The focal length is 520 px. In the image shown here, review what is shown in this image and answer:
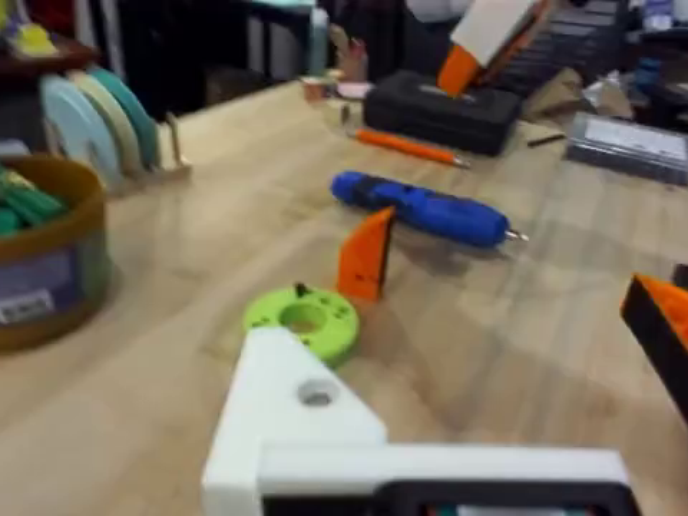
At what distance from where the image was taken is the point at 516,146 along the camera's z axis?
0.828 meters

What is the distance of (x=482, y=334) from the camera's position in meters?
0.436

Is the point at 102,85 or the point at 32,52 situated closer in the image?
the point at 102,85

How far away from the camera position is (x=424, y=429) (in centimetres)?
35.1

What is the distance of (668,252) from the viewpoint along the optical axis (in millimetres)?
579

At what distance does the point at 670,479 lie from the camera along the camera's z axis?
0.330 meters

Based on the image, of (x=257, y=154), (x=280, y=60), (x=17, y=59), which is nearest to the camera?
(x=257, y=154)

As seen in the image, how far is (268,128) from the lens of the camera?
0.805 metres

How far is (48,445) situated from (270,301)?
0.171m

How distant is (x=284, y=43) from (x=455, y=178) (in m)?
2.128

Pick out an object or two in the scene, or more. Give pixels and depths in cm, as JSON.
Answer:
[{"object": "screwdriver", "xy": [423, 211], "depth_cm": 55.2}, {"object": "green disc", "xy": [303, 321], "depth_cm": 42.8}]

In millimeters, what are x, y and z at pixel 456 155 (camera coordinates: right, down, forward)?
(169, -153, 769)

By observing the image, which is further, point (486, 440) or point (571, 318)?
point (571, 318)

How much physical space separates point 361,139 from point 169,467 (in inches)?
22.66

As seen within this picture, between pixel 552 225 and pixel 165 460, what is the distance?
1.600 ft

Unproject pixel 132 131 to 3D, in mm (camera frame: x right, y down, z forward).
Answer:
(-218, -132, 563)

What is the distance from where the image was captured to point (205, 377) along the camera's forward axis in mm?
377

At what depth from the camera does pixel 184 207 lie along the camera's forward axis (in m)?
0.581
